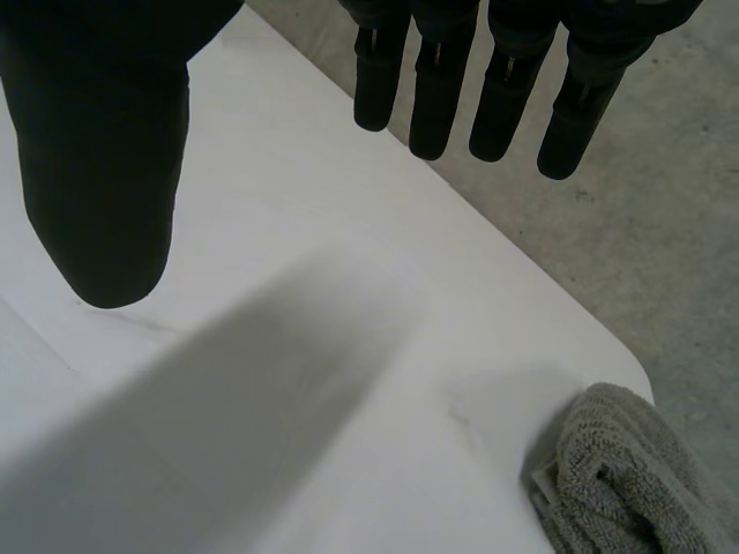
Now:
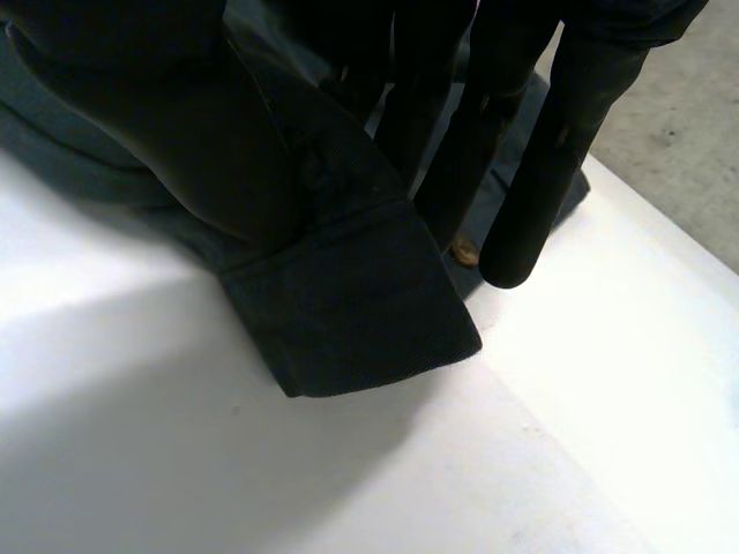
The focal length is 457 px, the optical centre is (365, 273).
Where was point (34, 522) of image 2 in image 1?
out of view
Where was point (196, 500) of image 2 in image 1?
out of view
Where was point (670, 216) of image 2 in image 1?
[455, 186]
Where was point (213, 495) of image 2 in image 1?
out of view
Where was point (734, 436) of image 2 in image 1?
[423, 419]
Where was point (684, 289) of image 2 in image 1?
[433, 270]
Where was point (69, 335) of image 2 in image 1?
out of view
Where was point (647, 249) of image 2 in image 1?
[406, 234]
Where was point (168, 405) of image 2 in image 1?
out of view
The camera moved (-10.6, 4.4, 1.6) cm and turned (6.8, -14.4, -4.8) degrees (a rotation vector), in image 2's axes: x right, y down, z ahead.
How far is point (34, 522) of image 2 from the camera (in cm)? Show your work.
Match in image 1: out of view, so can't triangulate
Estimated depth ~ 9.4 cm
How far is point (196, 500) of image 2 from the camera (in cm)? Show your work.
Match in image 1: out of view, so can't triangulate
Estimated depth ~ 10.7 cm
